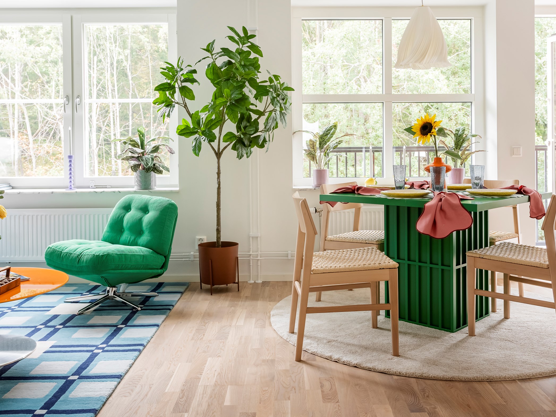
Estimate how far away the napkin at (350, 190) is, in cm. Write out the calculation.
Edge pixels: (320, 194), (381, 189)
Physical span ~ 38.4 cm
Span in pixels = sqrt((381 - 320)**2 + (194 - 189)**2) = 61 px
Focal length ~ 570 px
Distance = focal length * physical span / span in pixels = 570 * 38.4 / 61 = 358.8 cm
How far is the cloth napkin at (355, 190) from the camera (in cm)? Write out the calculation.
Edge pixels: (320, 194), (380, 189)
Physical span ~ 37.5 cm
Span in pixels = sqrt((380 - 320)**2 + (194 - 189)**2) = 60 px
Distance = focal length * physical span / span in pixels = 570 * 37.5 / 60 = 356.2 cm
